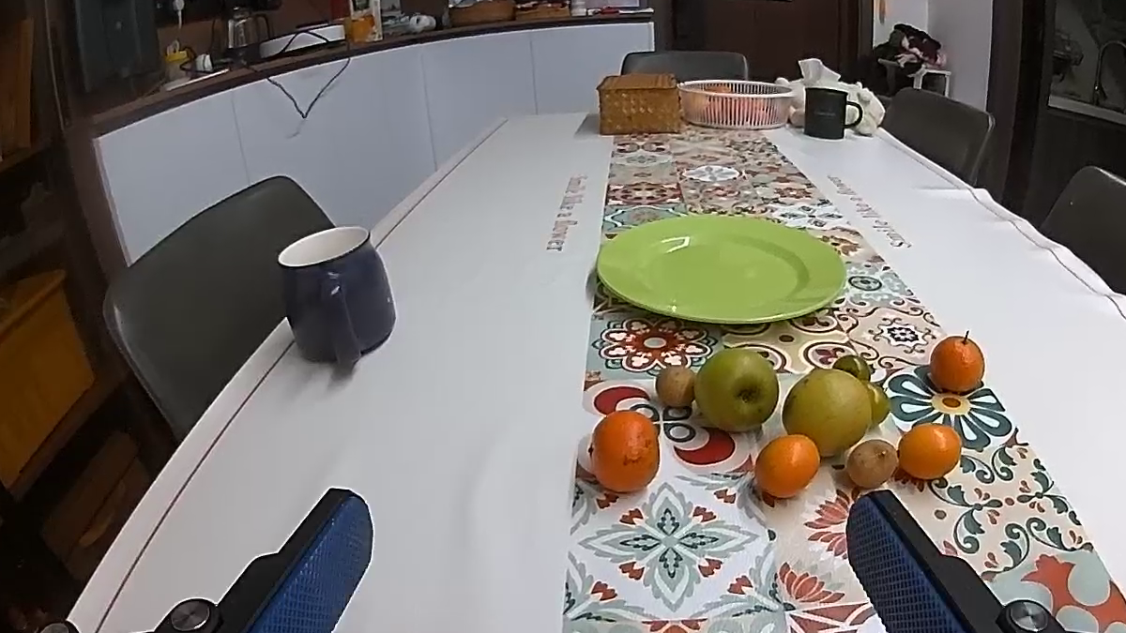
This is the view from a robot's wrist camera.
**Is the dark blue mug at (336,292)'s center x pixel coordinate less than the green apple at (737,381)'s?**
Yes.

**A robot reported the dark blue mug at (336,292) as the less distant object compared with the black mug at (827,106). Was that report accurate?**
Yes.

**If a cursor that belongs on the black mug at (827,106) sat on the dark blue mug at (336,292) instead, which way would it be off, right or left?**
Left.

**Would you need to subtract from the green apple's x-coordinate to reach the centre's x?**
Yes.

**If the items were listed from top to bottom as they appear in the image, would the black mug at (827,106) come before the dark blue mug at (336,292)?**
Yes.

